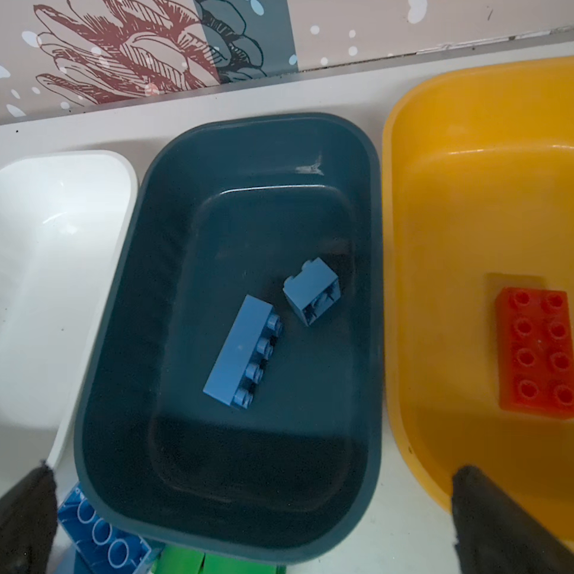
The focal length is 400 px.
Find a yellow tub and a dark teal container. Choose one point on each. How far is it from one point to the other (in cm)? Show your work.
Yellow tub: pixel (566, 176), depth ≈ 27.3 cm
Dark teal container: pixel (258, 196), depth ≈ 32.9 cm
Offset in the image plane ≈ 21.1 cm
Depth offset = 32.9 − 27.3 = 5.6 cm
Total distance = √(offset in the image plane² + depth offset²) = √(21.1² + 5.6²) = 21.8 cm
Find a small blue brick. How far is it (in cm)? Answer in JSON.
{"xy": [239, 369], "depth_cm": 24.4}
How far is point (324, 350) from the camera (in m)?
0.27
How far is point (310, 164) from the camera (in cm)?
30.5
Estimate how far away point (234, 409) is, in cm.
26.5
